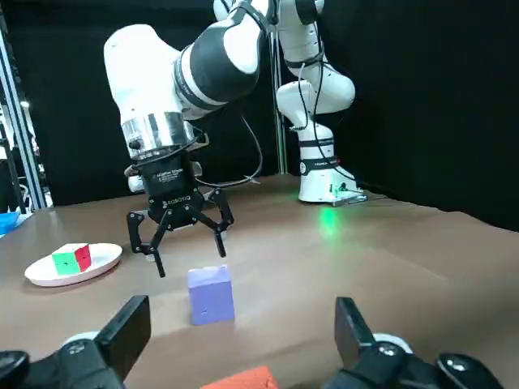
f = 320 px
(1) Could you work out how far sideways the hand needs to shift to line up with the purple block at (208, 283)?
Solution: left by 7.0cm
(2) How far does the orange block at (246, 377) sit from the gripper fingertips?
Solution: approx. 15.0cm
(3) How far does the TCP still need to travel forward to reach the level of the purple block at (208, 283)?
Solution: approx. 26.8cm
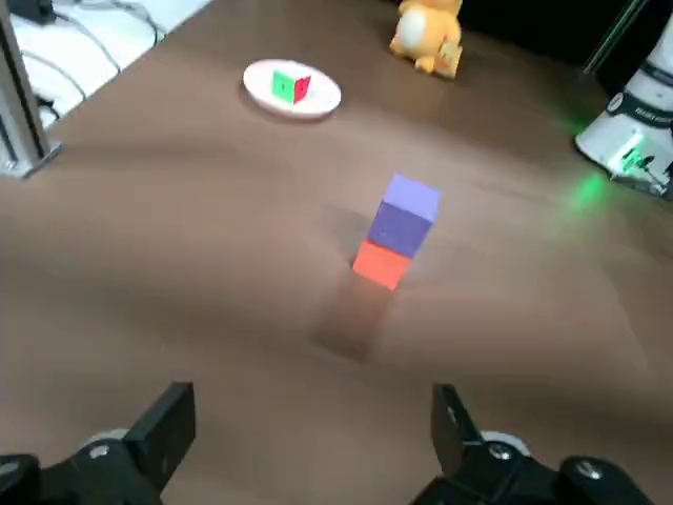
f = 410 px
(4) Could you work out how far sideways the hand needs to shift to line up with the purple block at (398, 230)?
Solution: right by 6.9cm
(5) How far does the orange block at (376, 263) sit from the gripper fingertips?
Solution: approx. 35.3cm
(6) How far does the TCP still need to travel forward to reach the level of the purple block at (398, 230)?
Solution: approx. 30.8cm
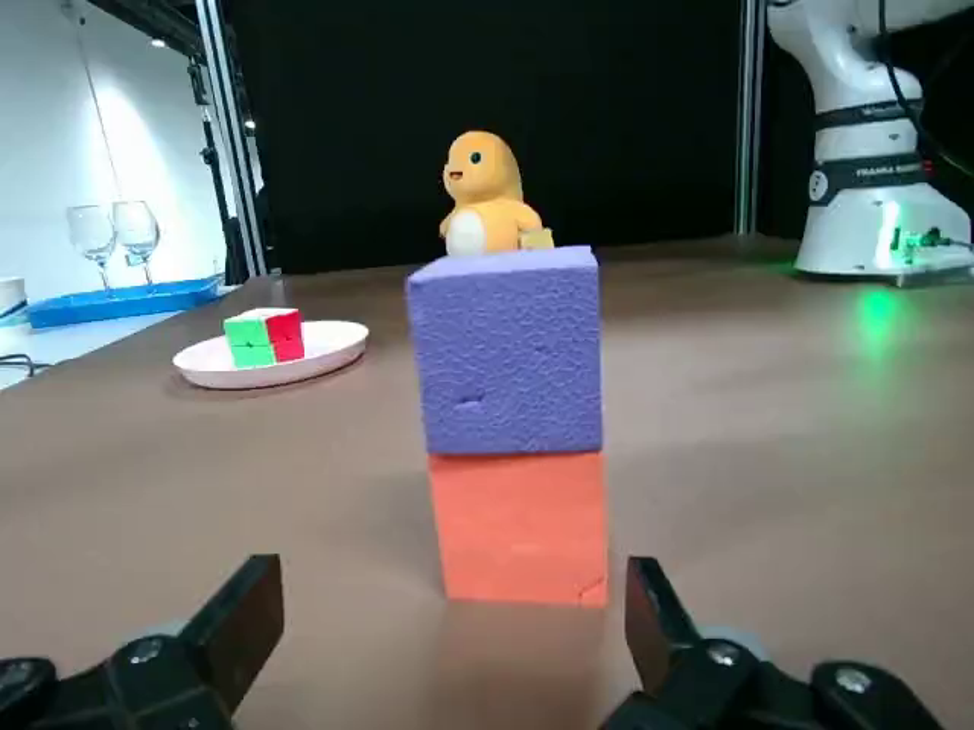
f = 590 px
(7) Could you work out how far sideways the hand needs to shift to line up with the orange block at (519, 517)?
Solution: right by 1.8cm
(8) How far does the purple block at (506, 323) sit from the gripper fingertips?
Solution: approx. 7.4cm
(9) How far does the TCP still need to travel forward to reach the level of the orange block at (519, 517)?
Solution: approx. 5.3cm
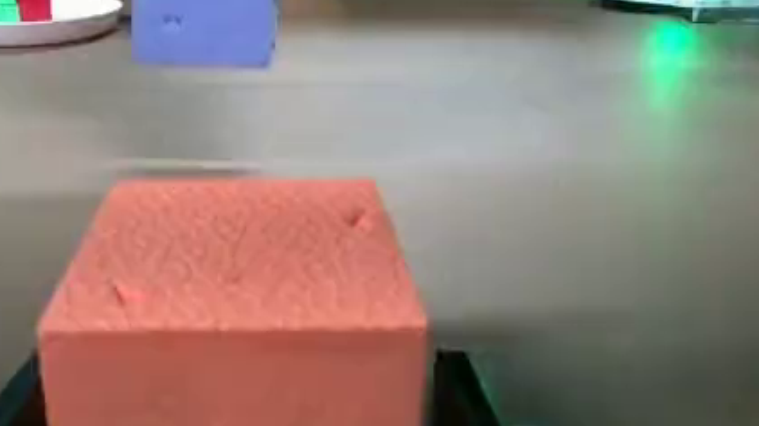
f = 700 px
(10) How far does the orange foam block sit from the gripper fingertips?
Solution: approx. 5.2cm
